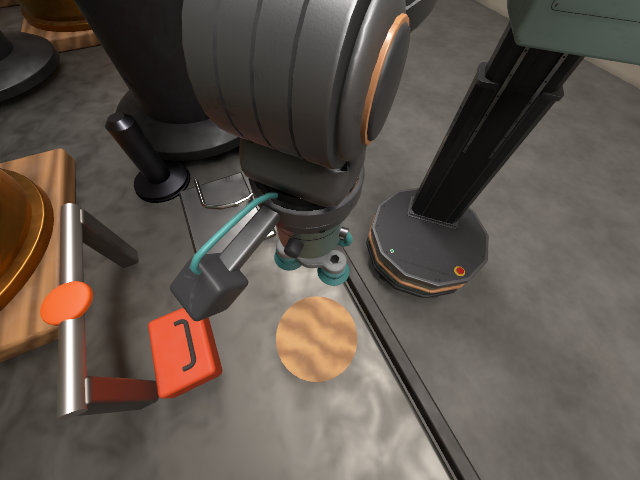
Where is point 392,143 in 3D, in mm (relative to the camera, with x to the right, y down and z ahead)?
(546, -726, 1975)

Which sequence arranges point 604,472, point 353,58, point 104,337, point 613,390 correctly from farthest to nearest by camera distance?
point 613,390, point 604,472, point 104,337, point 353,58

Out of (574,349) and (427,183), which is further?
(574,349)

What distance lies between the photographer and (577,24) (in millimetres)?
472

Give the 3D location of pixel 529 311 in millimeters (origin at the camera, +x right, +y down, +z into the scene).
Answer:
(1076, 367, 1347)

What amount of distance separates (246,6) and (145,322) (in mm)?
578

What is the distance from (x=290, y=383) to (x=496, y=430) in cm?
115.3

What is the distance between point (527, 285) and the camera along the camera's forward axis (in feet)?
4.652

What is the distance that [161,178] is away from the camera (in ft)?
2.106

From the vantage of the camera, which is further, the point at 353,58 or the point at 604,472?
the point at 604,472

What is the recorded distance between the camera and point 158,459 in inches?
15.85

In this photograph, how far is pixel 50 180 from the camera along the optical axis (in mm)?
617

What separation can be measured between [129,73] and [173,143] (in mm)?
160

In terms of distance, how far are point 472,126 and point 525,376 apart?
3.730ft

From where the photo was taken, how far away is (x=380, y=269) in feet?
4.423

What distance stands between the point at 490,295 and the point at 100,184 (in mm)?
1689

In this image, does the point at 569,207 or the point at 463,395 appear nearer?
the point at 463,395

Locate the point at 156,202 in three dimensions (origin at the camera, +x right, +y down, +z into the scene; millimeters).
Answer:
(-403, -92, 647)

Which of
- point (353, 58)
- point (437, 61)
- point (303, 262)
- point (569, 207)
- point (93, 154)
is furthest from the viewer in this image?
point (437, 61)

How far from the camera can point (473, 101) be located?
32.05 inches

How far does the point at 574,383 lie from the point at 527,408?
0.269 metres

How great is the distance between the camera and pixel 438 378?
1.190 m

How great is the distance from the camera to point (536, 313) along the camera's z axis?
4.404 feet
